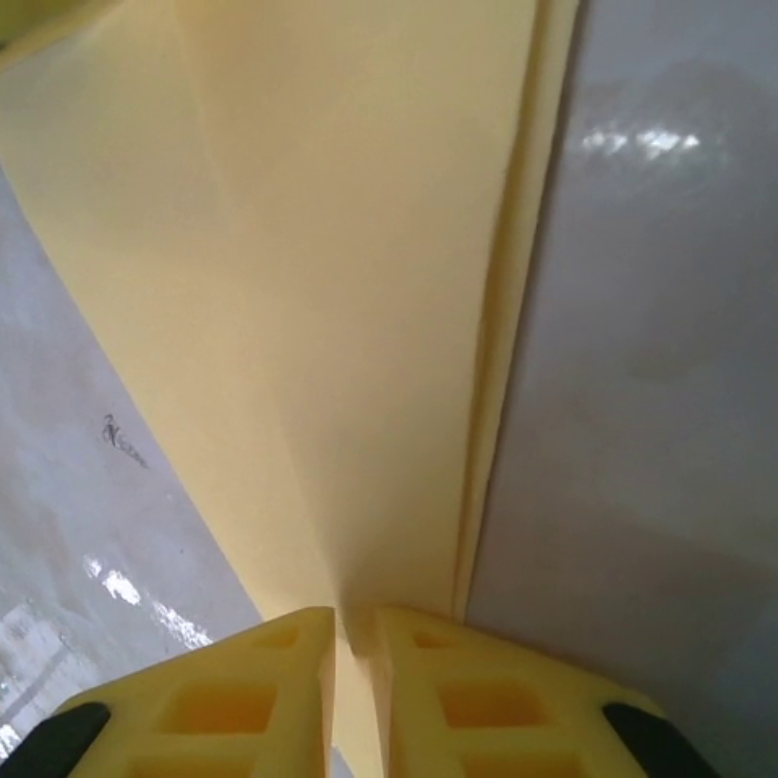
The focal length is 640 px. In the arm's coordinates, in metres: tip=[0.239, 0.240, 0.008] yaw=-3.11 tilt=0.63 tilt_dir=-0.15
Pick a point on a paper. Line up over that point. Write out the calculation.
Paper: pixel (341, 292)
Going straight down, the gripper lands at: (361, 635)
Offset right in the picture ≈ -0.001 m
Offset up in the picture ≈ 0.050 m
Picture right, in the arm's axes = (cos(yaw), sin(yaw)) = (cos(-3.11), sin(-3.11)) = (-1.000, -0.032)
Picture up, in the arm's axes = (-sin(yaw), cos(yaw)) = (0.032, -1.000)
Move = offset right · picture right + offset up · picture up = -0.001 · (-1.000, -0.032) + 0.050 · (0.032, -1.000) = (0.003, -0.050) m
New position = tip + move = (0.239, 0.240) + (0.003, -0.050) = (0.242, 0.190) m
Distance to move = √(0.003² + (-0.050)²) = 0.050 m
Lined up already (within 0.02 m)? 0.050 ≥ 0.02, so no
